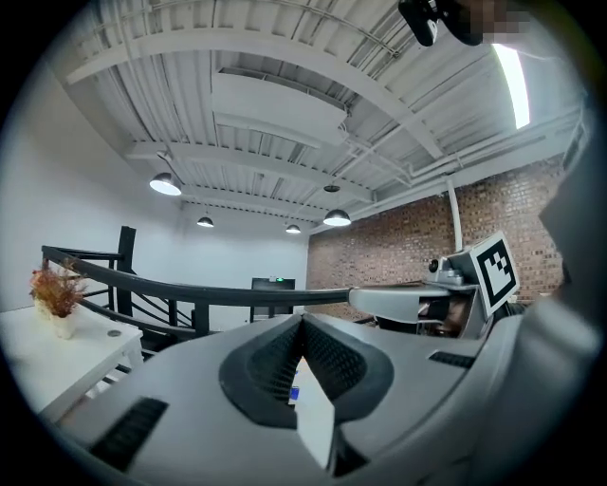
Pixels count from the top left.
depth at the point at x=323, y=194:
488 cm
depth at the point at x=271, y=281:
742 cm
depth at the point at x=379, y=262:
410 cm
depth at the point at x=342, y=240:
584 cm
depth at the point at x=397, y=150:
244 cm
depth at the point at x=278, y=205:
551 cm
